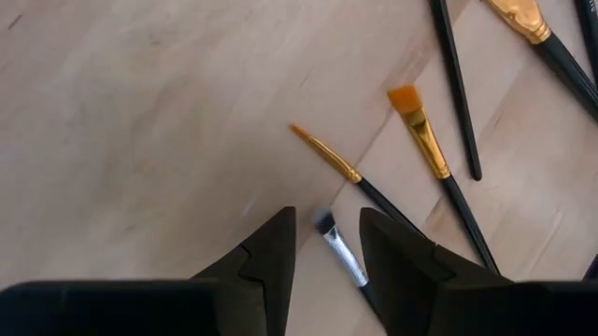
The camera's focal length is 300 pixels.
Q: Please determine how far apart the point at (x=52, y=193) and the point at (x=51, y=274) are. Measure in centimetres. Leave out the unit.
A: 2.4
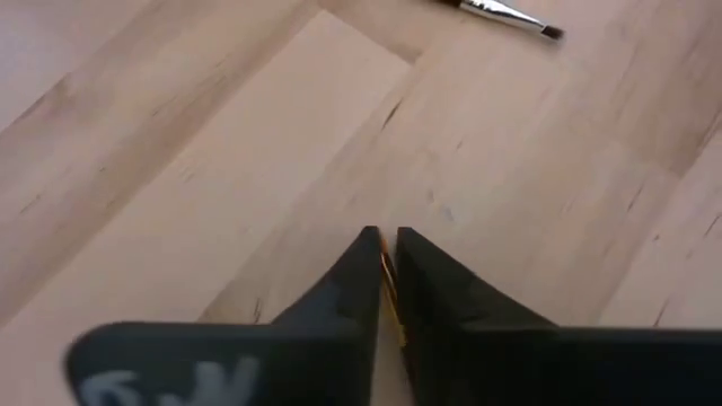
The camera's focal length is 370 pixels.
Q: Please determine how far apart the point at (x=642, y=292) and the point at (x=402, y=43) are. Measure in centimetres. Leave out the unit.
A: 10.5
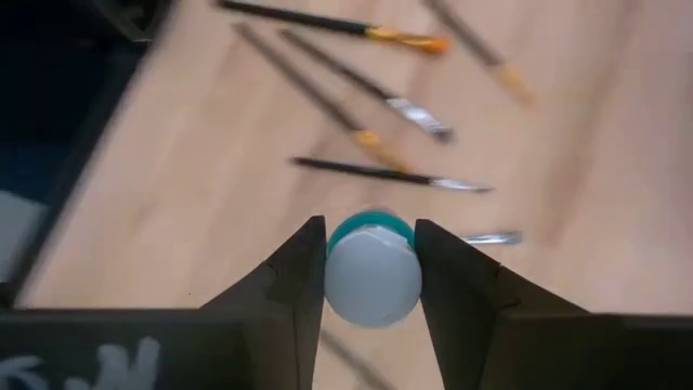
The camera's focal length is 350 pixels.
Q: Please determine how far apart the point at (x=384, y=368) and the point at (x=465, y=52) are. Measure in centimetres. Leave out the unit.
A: 23.6
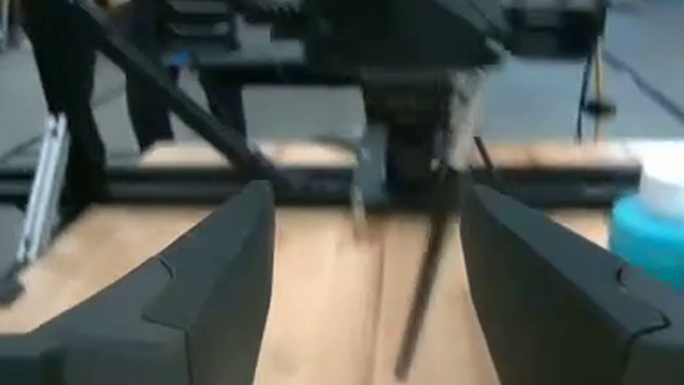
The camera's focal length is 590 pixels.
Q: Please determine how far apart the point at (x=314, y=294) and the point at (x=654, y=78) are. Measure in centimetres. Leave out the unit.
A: 386.3
